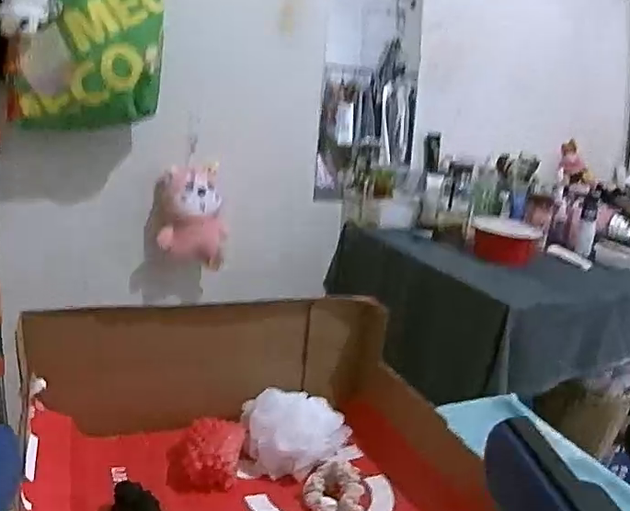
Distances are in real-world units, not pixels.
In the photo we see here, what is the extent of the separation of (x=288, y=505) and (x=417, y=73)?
1325 millimetres

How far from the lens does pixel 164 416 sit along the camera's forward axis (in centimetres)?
53.0

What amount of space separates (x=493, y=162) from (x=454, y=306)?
785 millimetres

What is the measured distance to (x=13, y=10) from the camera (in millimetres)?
876

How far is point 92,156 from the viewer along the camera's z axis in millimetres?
1238

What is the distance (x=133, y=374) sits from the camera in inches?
19.96

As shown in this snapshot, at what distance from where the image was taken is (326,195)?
150.0cm

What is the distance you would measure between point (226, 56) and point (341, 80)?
12.37 inches

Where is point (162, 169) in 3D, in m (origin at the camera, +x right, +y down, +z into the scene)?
(-0.365, -0.208, 1.312)

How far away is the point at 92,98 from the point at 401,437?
2.899 feet

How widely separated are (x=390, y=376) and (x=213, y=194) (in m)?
0.848

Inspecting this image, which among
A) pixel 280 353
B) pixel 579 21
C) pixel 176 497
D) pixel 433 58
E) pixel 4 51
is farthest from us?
pixel 579 21

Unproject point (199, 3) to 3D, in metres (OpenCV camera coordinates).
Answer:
(-0.266, -0.608, 1.237)

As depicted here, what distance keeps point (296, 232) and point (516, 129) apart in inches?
31.76

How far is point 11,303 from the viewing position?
1241mm

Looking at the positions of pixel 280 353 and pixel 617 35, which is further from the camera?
pixel 617 35

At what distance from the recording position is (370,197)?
1.499 meters

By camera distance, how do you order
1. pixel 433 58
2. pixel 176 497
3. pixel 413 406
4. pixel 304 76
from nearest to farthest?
pixel 176 497, pixel 413 406, pixel 304 76, pixel 433 58

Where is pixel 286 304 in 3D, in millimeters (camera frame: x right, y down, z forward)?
(-28, 48, 552)

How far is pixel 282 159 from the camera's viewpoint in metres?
1.426

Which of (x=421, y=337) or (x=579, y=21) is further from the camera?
(x=579, y=21)

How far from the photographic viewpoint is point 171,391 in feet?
1.731

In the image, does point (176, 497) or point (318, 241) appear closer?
point (176, 497)
